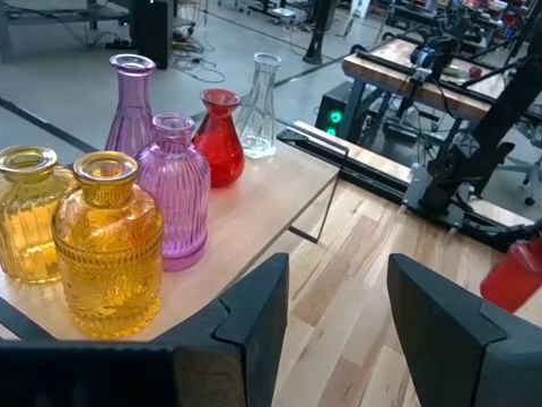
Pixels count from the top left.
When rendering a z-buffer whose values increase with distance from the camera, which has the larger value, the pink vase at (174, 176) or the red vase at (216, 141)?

the red vase

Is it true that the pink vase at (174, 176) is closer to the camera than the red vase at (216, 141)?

yes

